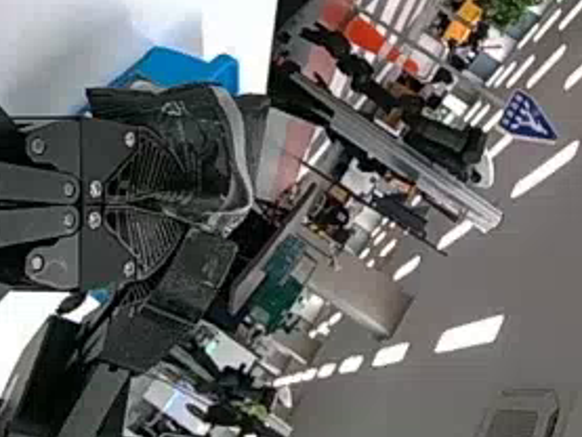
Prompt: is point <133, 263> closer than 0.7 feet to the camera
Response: yes

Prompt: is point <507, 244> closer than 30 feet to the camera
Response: yes

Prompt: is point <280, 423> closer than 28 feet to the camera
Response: yes

